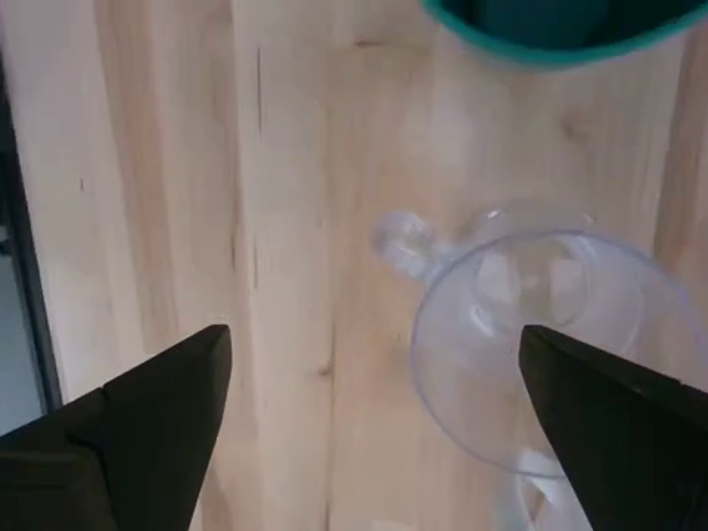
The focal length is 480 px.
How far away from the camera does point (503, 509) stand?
0.235 metres

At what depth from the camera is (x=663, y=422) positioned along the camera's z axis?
0.069 metres

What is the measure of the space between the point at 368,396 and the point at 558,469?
0.093m

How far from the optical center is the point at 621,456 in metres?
0.078

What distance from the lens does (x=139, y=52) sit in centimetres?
22.8

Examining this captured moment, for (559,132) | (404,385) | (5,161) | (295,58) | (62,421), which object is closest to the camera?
(62,421)

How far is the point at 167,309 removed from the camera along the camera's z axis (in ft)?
0.858

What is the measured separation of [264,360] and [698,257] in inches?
7.80

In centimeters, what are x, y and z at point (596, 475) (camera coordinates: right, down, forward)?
(4.2, 3.7, 8.4)

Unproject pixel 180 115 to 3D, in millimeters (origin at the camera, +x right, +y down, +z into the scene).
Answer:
(-84, -73, 230)

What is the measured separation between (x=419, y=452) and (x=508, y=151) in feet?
0.489

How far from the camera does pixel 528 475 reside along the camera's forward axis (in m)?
0.226

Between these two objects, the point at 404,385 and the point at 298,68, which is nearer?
the point at 298,68

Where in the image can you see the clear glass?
(487, 317)

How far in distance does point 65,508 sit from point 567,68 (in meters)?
0.199

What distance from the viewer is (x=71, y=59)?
0.786 feet

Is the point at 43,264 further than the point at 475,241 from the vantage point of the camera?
Yes

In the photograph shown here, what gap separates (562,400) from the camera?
3.64 inches
